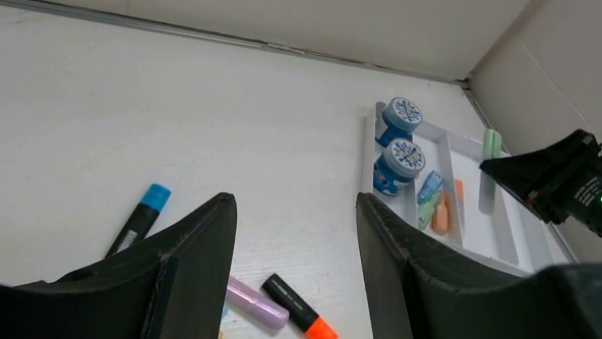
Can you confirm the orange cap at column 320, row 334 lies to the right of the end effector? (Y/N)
Y
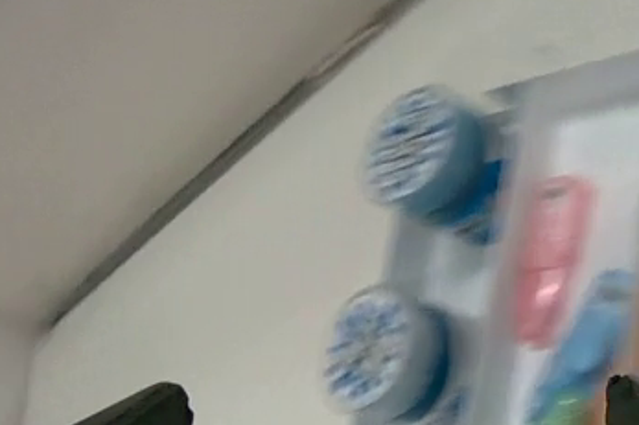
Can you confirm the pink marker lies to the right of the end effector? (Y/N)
Y
